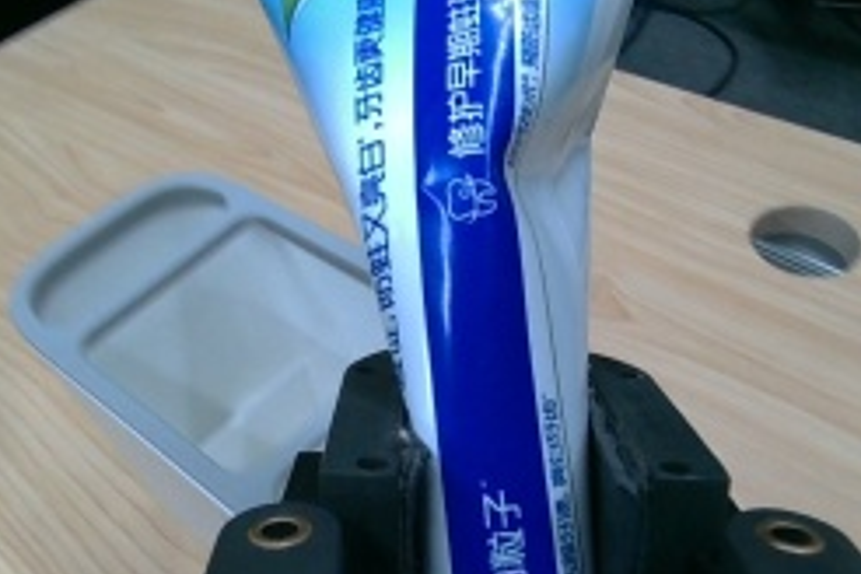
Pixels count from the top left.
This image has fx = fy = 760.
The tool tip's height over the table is 16.3 centimeters.
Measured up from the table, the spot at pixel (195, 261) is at 10.6 centimeters.
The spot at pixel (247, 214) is 11.0 centimeters above the table.
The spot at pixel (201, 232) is 10.9 centimeters above the table.
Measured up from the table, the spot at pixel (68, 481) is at 0.0 centimeters.
